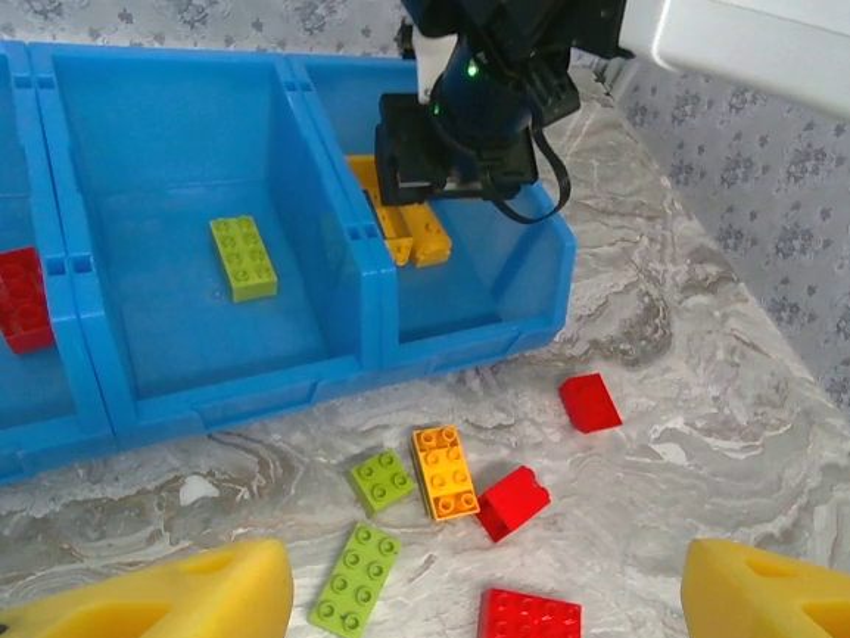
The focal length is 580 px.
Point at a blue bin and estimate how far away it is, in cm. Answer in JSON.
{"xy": [34, 428], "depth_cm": 28.7}
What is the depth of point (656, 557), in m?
0.432
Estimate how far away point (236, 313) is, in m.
0.417
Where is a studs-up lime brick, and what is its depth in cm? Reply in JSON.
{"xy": [345, 604], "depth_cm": 33.8}
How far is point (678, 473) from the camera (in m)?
0.479
